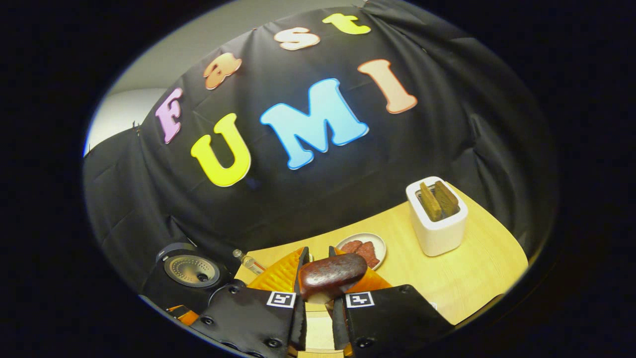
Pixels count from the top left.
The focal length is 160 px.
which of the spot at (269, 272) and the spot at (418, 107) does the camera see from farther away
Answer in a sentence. The more distant is the spot at (418, 107).
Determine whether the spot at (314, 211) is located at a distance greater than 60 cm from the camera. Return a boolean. true
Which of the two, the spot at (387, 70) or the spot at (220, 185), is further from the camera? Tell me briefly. The spot at (220, 185), I'd say.
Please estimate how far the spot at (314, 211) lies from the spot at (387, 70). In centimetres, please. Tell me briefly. Roughly 82.1 cm.
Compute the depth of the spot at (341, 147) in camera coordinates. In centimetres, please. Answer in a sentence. That's 61.0 cm.
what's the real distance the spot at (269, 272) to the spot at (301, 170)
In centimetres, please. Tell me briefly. About 57.6 cm, straight-line.
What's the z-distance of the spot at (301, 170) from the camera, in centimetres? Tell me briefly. Looks like 65.3 cm.
